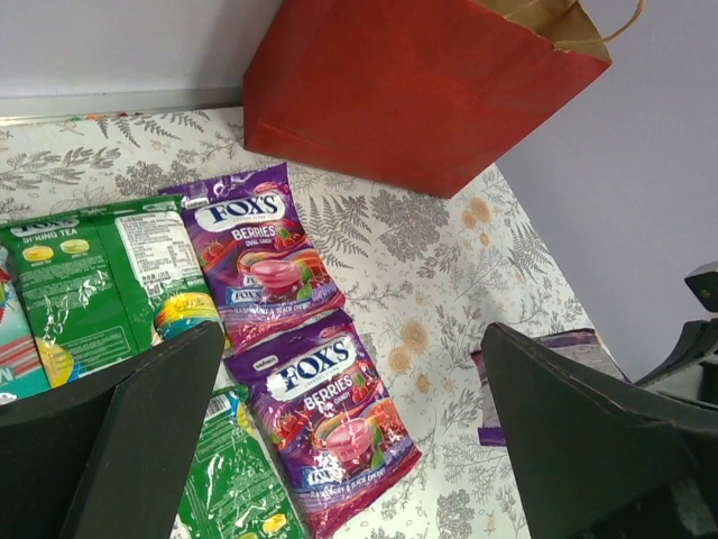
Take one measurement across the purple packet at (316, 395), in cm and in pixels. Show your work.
Actual span ≈ 17.1 cm
Opposite edges: (284, 334), (371, 500)
Span in pixels = √((371 - 284)² + (500 - 334)²) = 187 px
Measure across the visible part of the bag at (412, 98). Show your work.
Actual span ≈ 36.4 cm
Opposite edges: (245, 98), (571, 98)
Span in pixels = 571 - 245 = 326 px
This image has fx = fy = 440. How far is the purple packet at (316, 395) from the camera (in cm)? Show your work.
Depth = focal length · actual span / span in pixels = 440 · 17.1 / 187 = 40.2 cm
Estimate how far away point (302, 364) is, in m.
0.403
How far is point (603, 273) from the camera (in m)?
0.778
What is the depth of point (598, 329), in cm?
77.4
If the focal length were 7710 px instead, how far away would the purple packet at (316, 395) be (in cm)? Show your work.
Depth = focal length · actual span / span in pixels = 7710 · 17.1 / 187 = 705.0 cm
